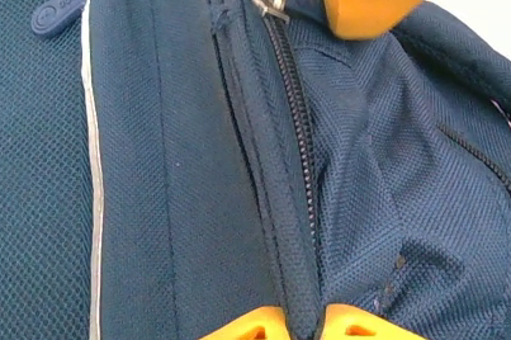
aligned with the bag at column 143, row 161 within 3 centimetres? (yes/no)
no
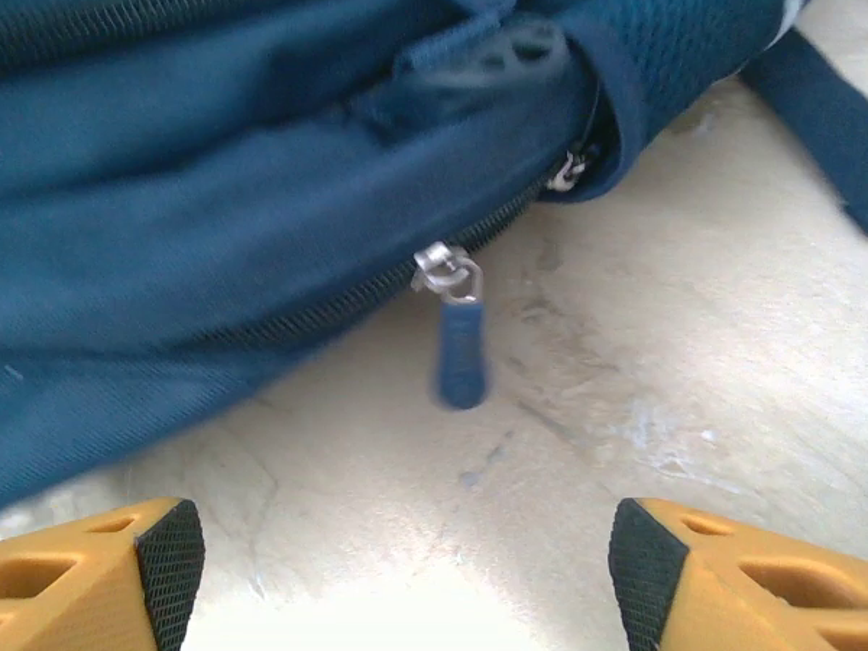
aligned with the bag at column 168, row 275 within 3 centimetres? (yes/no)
no
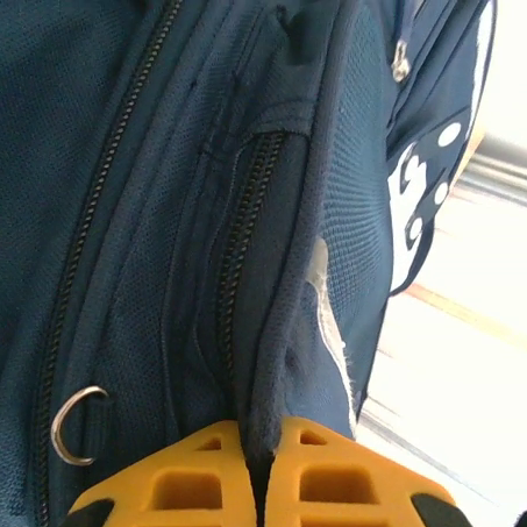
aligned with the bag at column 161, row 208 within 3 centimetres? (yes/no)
no
